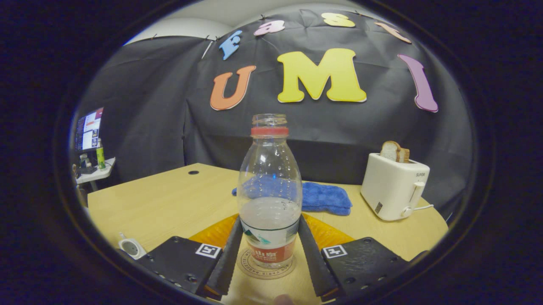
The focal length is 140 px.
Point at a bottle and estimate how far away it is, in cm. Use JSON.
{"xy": [268, 195], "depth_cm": 10.3}
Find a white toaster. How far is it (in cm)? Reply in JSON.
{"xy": [387, 176], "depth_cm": 23.9}
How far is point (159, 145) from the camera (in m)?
0.691
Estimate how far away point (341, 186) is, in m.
0.468
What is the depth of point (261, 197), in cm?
10.3
